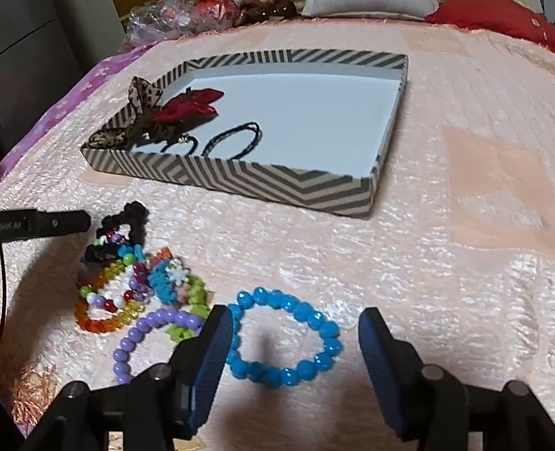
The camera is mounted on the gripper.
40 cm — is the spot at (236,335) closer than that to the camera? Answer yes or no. yes
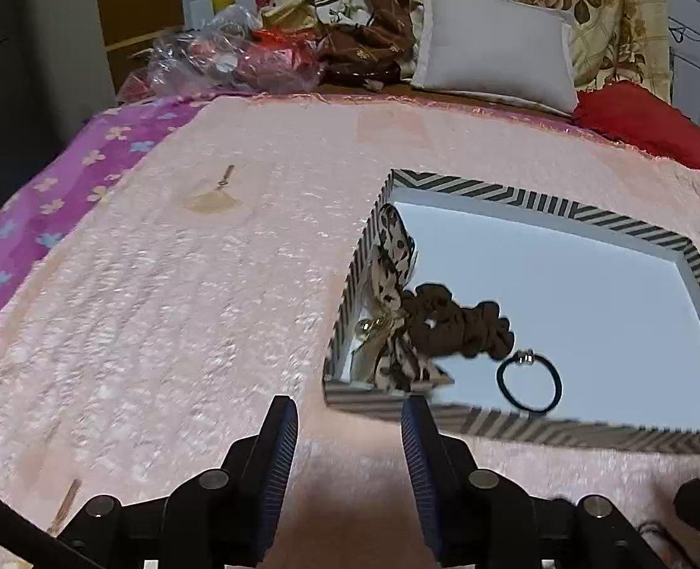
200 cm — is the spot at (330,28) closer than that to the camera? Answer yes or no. yes
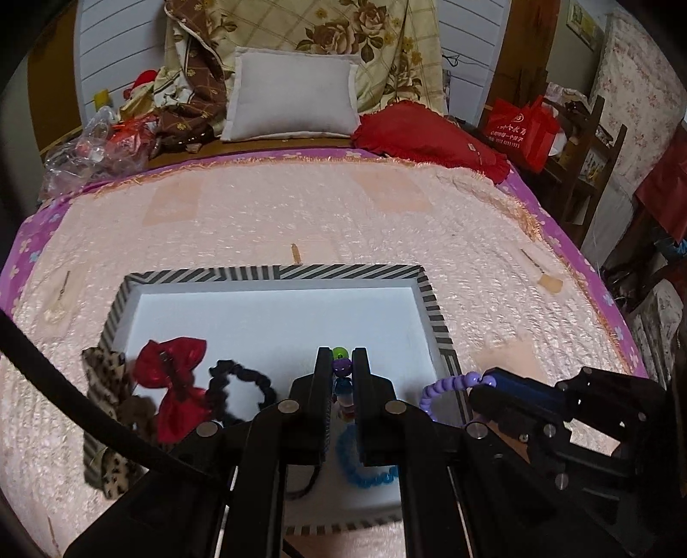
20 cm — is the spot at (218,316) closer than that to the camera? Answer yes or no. no
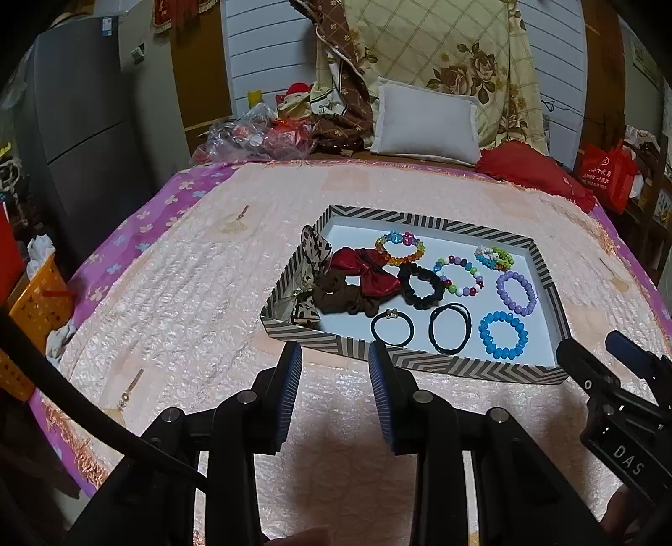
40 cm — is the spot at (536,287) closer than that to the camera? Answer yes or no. yes
